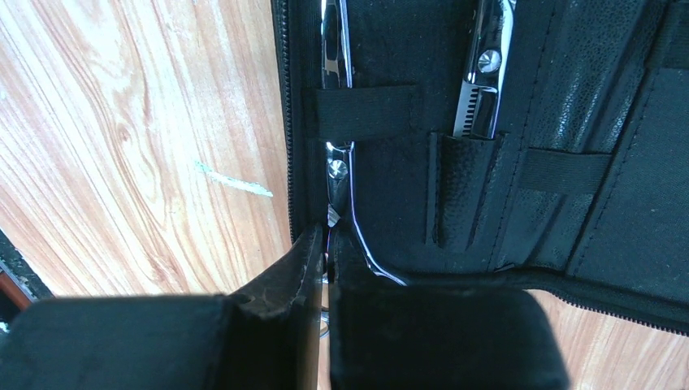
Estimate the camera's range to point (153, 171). 0.143 m
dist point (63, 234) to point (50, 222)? 0.007 m
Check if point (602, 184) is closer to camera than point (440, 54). no
